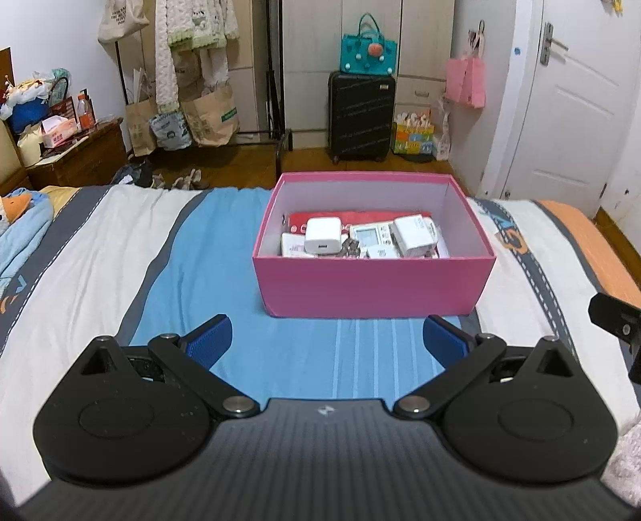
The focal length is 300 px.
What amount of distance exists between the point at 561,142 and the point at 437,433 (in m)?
1.723

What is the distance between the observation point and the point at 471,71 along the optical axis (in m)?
1.189

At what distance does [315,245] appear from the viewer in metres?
0.435

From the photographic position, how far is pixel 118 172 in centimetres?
100.2

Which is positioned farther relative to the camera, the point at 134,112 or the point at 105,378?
the point at 134,112

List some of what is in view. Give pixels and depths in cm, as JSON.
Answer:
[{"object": "striped bed cover", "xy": [120, 248], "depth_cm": 48.8}, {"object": "white square charger", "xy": [322, 236], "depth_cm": 43.4}, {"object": "open pink cardboard box", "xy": [374, 282], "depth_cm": 33.4}, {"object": "white remote control", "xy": [370, 236], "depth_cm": 46.8}]

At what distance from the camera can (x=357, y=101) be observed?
1462mm

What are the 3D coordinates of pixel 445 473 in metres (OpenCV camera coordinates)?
(0.021, 0.040, 0.037)

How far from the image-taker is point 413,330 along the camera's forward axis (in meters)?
0.363

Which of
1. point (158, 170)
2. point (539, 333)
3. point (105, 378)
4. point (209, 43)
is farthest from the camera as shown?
point (158, 170)

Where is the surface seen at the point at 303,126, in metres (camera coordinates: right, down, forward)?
(-0.125, -0.725, 1.737)

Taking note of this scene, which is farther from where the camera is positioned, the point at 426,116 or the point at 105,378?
the point at 426,116

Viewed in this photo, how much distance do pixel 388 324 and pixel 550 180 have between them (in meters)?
1.541

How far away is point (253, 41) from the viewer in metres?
1.416

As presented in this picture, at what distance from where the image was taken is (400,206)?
0.498m

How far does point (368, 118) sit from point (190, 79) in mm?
1093

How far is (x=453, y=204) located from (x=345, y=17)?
1462 mm

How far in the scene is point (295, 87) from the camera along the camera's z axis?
1560 mm
